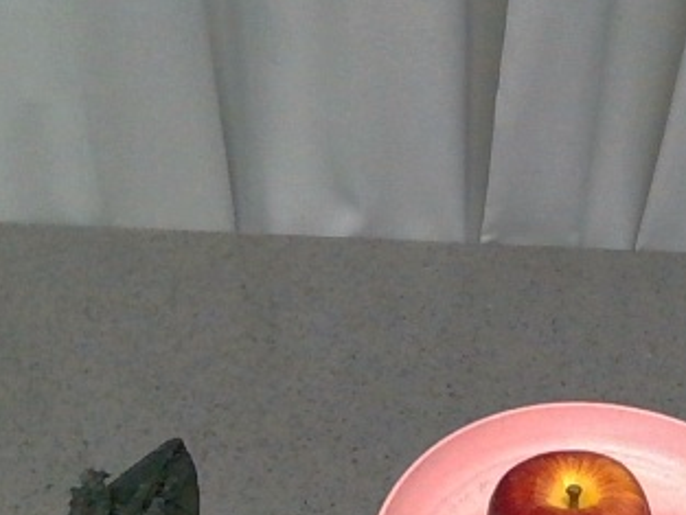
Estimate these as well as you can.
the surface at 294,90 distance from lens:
67.8 centimeters
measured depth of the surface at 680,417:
51.8 centimeters
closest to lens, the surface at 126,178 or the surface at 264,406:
the surface at 264,406
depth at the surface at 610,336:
59.5 centimeters
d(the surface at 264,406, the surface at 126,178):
27.1 centimeters
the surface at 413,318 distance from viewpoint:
62.2 centimeters
